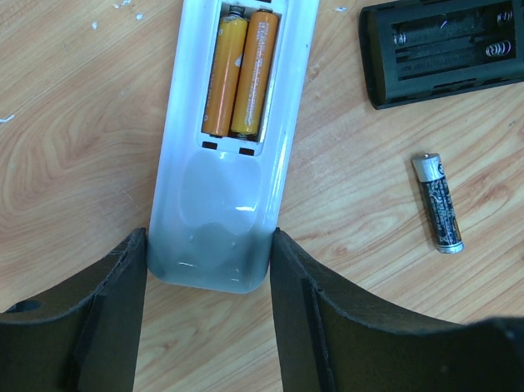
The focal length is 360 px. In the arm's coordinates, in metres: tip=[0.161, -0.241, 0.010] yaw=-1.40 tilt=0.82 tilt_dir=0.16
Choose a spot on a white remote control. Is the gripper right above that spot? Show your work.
White remote control: at (220, 192)
Spot straight below the gripper: (209, 237)
Offset right in the image ≈ 0.004 m
Offset up in the image ≈ 0.020 m
Image right, in the arm's axes = (cos(yaw), sin(yaw)) = (cos(-1.40), sin(-1.40)) = (0.170, -0.985)
Image up, in the arm's axes = (-sin(yaw), cos(yaw)) = (0.985, 0.170)
Move = offset right × image right + offset up × image up = 0.004 × (0.170, -0.985) + 0.020 × (0.985, 0.170) = (0.020, -0.001) m
Target = tip + move = (0.161, -0.241) + (0.020, -0.001) = (0.181, -0.242) m
Length of the move = √(0.020² + (-0.001)²) = 0.02002 m
Lined up (within 0.02 m)? 0.02002 ≥ 0.02, so no
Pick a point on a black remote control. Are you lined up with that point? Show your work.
Black remote control: at (453, 42)
Spot straight below the gripper: (209, 237)
Offset right in the image ≈ 0.097 m
Offset up in the image ≈ 0.080 m
Image right, in the arm's axes = (cos(yaw), sin(yaw)) = (cos(-1.40), sin(-1.40)) = (0.170, -0.985)
Image up, in the arm's axes = (-sin(yaw), cos(yaw)) = (0.985, 0.170)
Move = offset right × image right + offset up × image up = 0.097 × (0.170, -0.985) + 0.080 × (0.985, 0.170) = (0.095, -0.082) m
Target = tip + move = (0.161, -0.241) + (0.095, -0.082) = (0.256, -0.323) m
Length of the move = √(0.095² + (-0.082)²) = 0.125 m
Lined up (within 0.02 m)? 0.125 ≥ 0.02, so no
